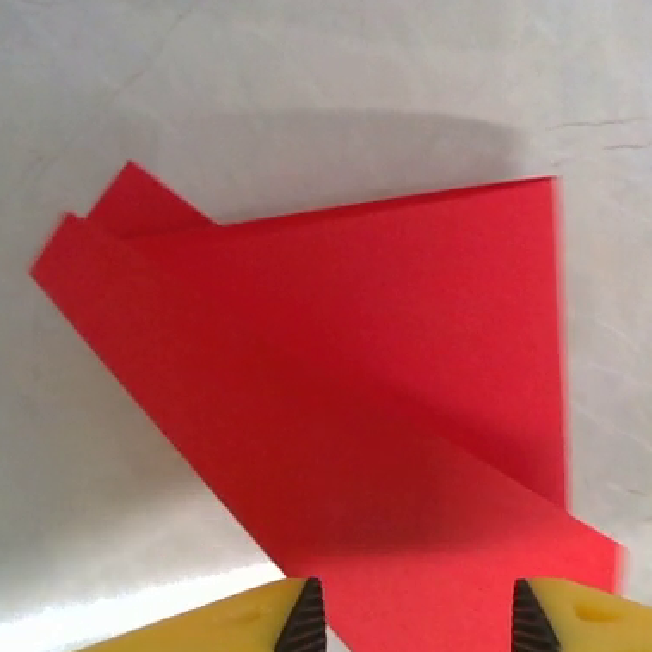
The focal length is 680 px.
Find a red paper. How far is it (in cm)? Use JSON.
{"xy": [346, 367], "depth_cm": 11.1}
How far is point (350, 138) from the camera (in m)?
0.109
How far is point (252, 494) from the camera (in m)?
0.108
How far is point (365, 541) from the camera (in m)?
0.117
